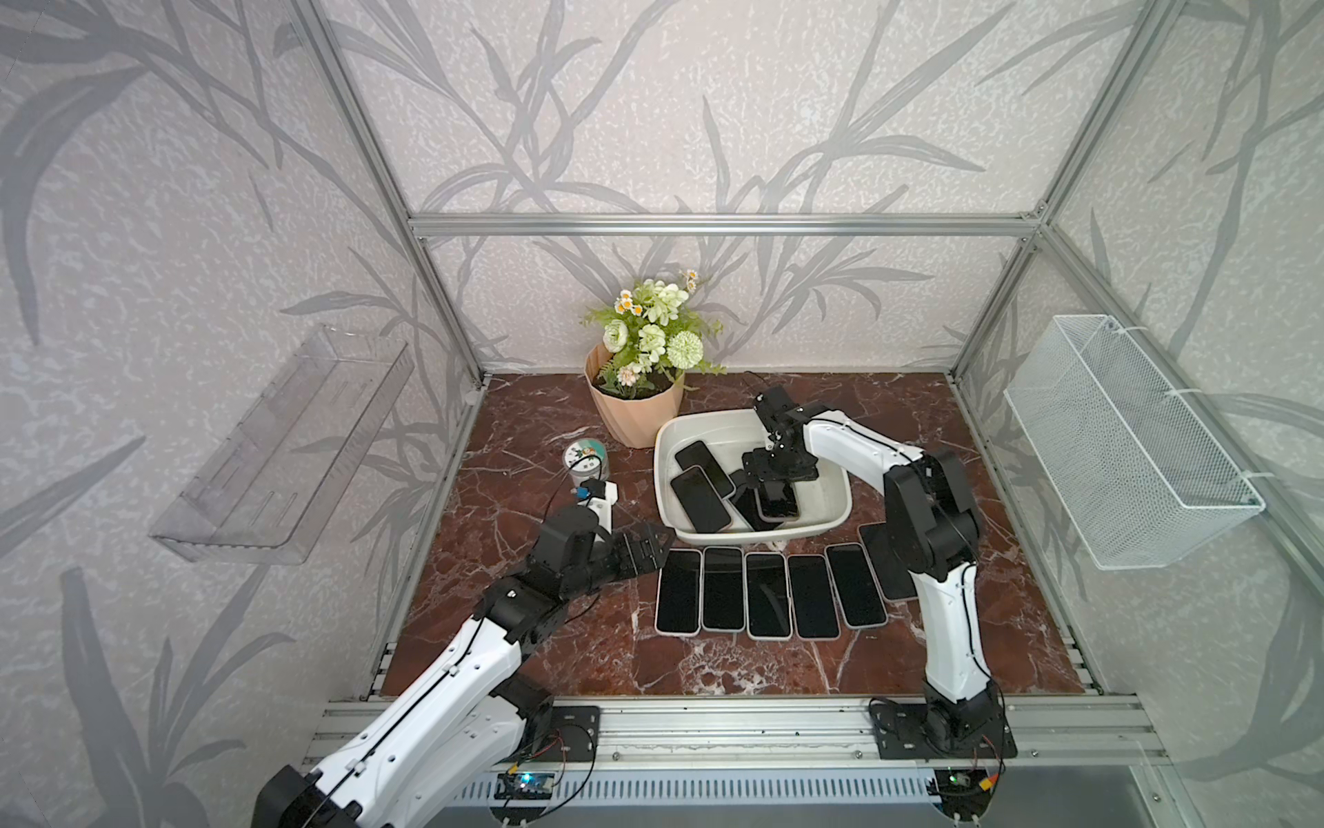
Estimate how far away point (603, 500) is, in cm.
71.9
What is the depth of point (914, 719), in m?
0.752
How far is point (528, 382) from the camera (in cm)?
121.9
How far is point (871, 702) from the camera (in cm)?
76.1
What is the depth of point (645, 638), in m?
0.841
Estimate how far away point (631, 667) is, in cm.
81.3
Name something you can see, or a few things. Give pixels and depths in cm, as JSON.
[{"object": "phone pink case in box", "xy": [807, 578], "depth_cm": 89.6}, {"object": "small phone pink case", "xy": [785, 513], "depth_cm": 94.9}, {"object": "phone with cream case", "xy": [764, 568], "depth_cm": 92.9}, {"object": "large phone grey case", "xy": [853, 579], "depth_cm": 89.6}, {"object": "aluminium base rail", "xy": [578, 742], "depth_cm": 73.7}, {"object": "beige flower pot", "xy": [644, 421], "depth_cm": 98.8}]
